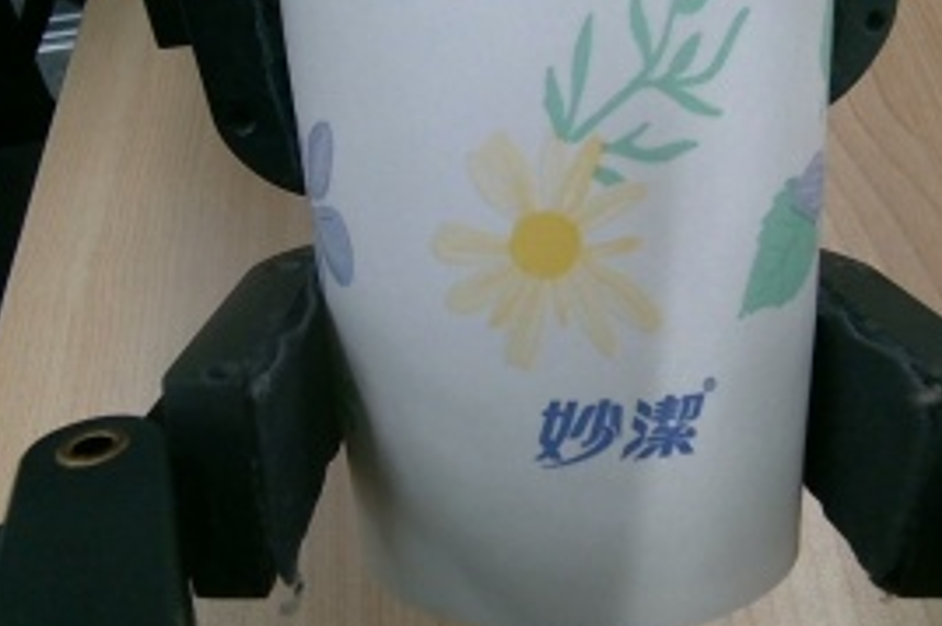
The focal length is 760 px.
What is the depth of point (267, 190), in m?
0.218
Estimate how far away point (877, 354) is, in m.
0.072
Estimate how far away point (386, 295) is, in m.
0.070
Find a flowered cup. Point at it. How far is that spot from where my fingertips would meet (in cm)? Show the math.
Where the fingertips would meet: pixel (551, 316), depth ≈ 11.2 cm
Flowered cup: pixel (558, 15), depth ≈ 5.7 cm
Ahead = object depth - fingertip depth = 5.7 - 11.2 = -5.5 cm
Right of the fingertips ≈ -0.4 cm
Down from the fingertips ≈ -2.7 cm
Straight-line distance = √(ahead² + right² + down²) = √((-5.5)² + (-0.4)² + (-2.7)²) = 6.1 cm
